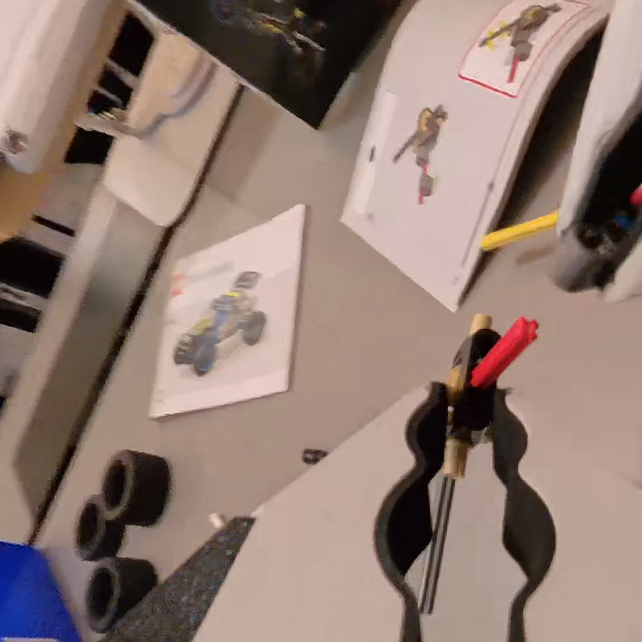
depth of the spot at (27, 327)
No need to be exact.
204 centimeters
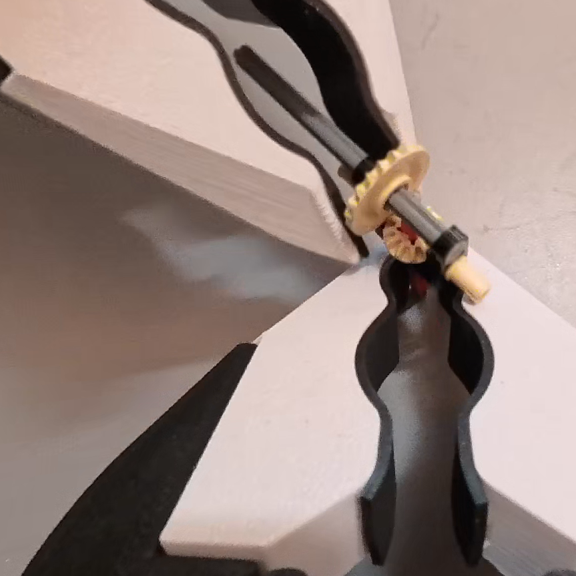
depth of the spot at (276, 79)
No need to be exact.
11 centimeters
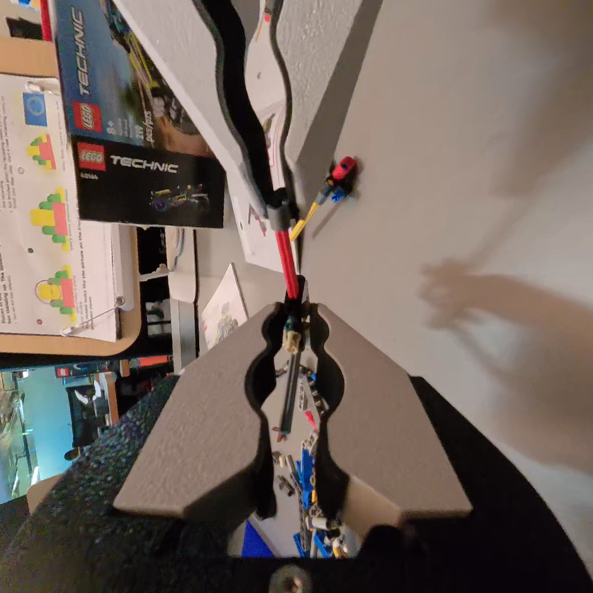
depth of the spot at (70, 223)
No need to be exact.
43 centimeters
